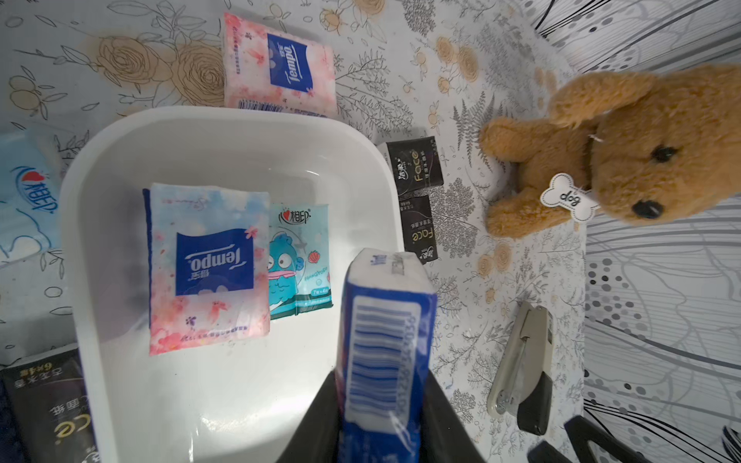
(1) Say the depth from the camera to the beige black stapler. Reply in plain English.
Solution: 330 mm or so.
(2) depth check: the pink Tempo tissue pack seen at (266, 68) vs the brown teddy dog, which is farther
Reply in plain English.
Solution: The brown teddy dog is the farther one.
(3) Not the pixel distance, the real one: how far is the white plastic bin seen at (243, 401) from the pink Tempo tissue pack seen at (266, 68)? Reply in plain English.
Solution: About 219 mm, straight-line.
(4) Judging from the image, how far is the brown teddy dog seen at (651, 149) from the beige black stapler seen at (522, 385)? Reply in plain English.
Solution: My estimate is 275 mm.
